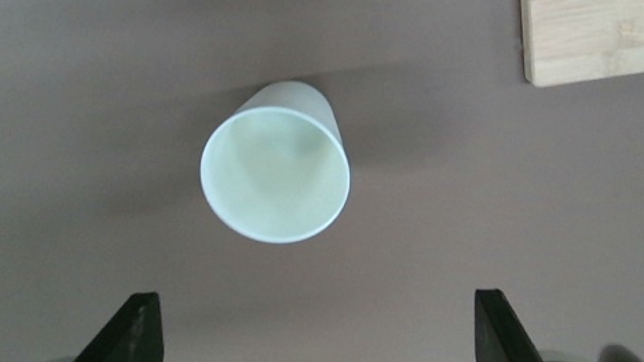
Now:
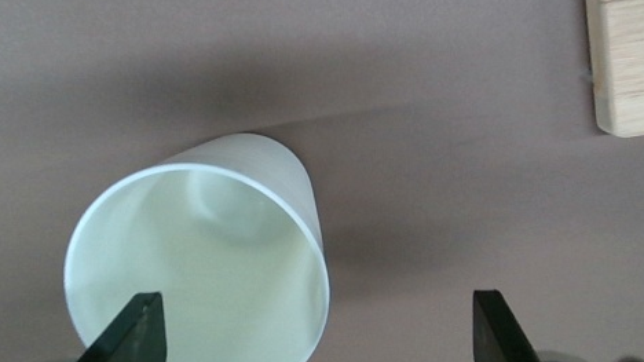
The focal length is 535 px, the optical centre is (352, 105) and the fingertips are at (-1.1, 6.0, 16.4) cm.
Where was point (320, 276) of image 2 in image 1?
[343, 168]
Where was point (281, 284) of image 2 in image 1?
[317, 175]
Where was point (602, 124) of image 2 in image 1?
[528, 76]
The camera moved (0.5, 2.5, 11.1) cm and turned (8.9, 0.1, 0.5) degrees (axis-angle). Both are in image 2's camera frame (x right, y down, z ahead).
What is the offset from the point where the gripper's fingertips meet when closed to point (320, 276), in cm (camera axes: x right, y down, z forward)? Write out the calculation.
In image 1: (343, 168)
Lens distortion: small
Corrected for the turn = (343, 168) rotated by (-8.9, -0.1, -0.5) degrees = (343, 255)
Disparity in x = 343 - 320 = 23 px
Pixels from centre = 343 - 352 = -9 px
Depth = (focal length * move right - pixels from centre * move ahead) / disparity = (535 * 0.5 - (-9) * 11.1) / 23 = (267.5 - (-99.9)) / 23 = 367.4 / 23 = 16.0 cm
Right of the camera = (x - centre x) * depth / focal length = (320 - 352) * 16.0 / 535 = -1.0 cm
Down from the camera = (y - centre y) * depth / focal length = (276 - 105) * 16.0 / 535 = 5.1 cm
From the fingertips = (right, down, depth) - fingertips = (-1.0, 5.1, 16.0) - (-1.1, 6.0, 16.4) = (0.1, -0.9, -0.4) cm
Would the fingertips close on that exact spot? yes
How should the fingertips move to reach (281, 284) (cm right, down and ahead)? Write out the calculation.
In image 1: (317, 175)
Lens distortion: small
Corrected for the turn = (317, 175) rotated by (-8.9, -0.1, -0.5) degrees = (316, 262)
Disparity in x = 316 - 281 = 35 px
Pixels from centre = 316 - 352 = -36 px
Depth = (focal length * move right - pixels from centre * move ahead) / disparity = (535 * 0.5 - (-36) * 11.1) / 35 = (267.5 - (-399.6)) / 35 = 667.1 / 35 = 19.1 cm
Right of the camera = (x - centre x) * depth / focal length = (281 - 352) * 19.1 / 535 = -2.5 cm
Down from the camera = (y - centre y) * depth / focal length = (284 - 105) * 19.1 / 535 = 6.4 cm
From the fingertips = (right, down, depth) - fingertips = (-2.5, 6.4, 19.1) - (-1.1, 6.0, 16.4) = (-1.4, 0.4, 2.7) cm
Would the fingertips close on that exact spot? no
